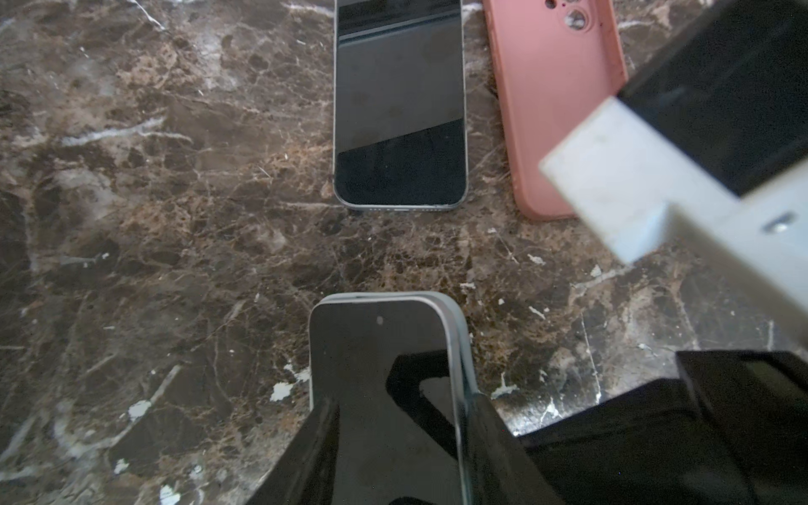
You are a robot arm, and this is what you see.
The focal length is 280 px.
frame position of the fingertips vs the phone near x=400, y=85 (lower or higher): lower
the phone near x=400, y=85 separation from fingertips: 6 inches
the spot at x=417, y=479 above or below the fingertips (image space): below
